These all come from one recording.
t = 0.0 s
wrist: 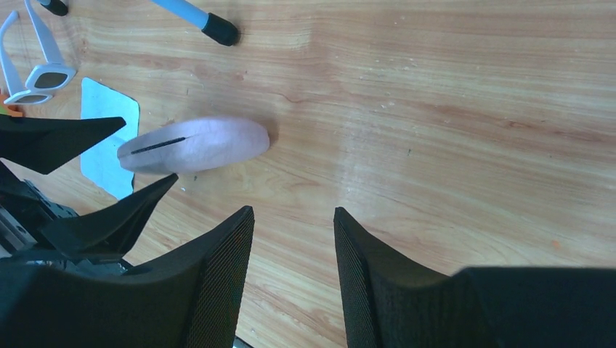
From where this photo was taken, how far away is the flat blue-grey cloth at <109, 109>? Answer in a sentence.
Relative to the camera, the flat blue-grey cloth at <109, 109> sits at a depth of 39.1 cm.
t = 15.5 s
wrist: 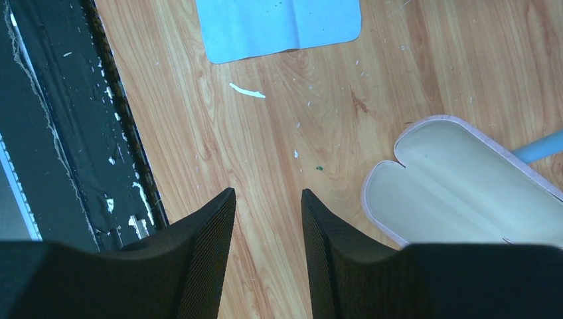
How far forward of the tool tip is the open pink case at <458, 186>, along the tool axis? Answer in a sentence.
The forward offset of the open pink case at <458, 186> from the gripper's fingertips along the approach axis is 6.1 cm.
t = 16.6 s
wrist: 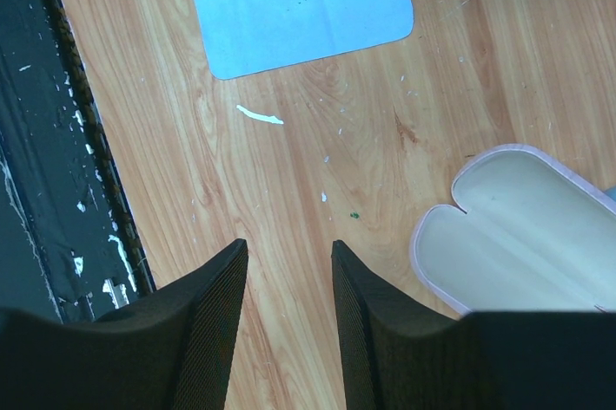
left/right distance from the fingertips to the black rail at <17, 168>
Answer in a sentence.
To be in line with the black rail at <17, 168>, the fingertips should slide 20.2 cm left.
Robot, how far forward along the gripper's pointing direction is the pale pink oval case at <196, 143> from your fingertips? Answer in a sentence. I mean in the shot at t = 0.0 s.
The axial distance from the jaws to the pale pink oval case at <196, 143> is 8.1 cm.
